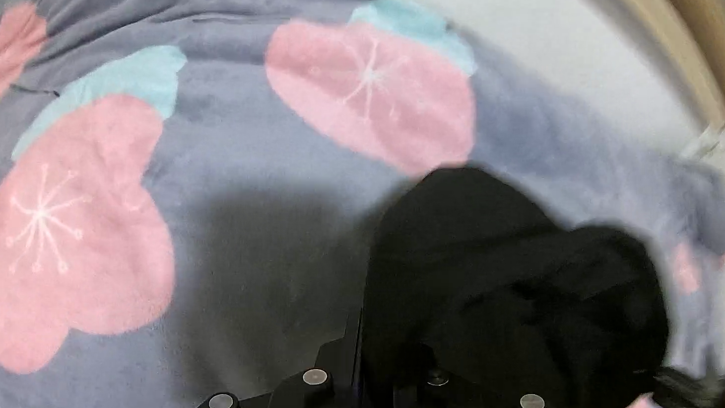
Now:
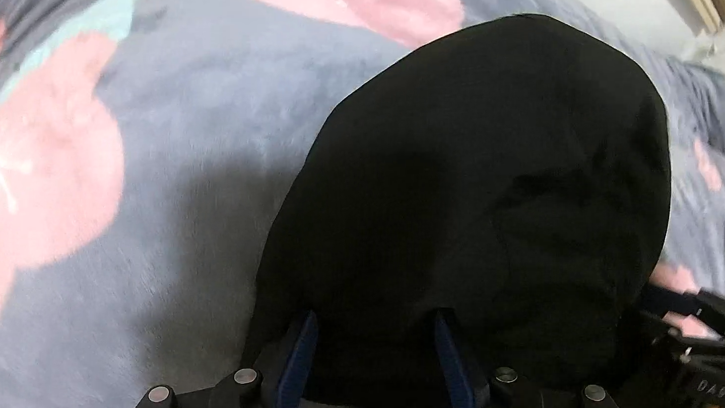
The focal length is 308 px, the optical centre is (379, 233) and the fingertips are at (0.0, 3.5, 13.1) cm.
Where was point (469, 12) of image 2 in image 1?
[479, 139]
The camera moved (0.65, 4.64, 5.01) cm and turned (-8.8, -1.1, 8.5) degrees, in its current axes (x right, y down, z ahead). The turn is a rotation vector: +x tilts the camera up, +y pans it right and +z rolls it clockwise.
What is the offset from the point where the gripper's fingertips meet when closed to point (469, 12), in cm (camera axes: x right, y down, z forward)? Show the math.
Same point in image 1: (479, 139)
Lens distortion: too large to triangulate
Depth: about 20.9 cm
Right of the camera: about 7.9 cm
Down from the camera: about -19.3 cm
From the fingertips = (right, down, depth) - fingertips = (7.9, -19.3, 20.9) - (0.0, 3.5, 13.1) = (7.9, -22.8, 7.8) cm
Would closing now pinch that exact spot? no
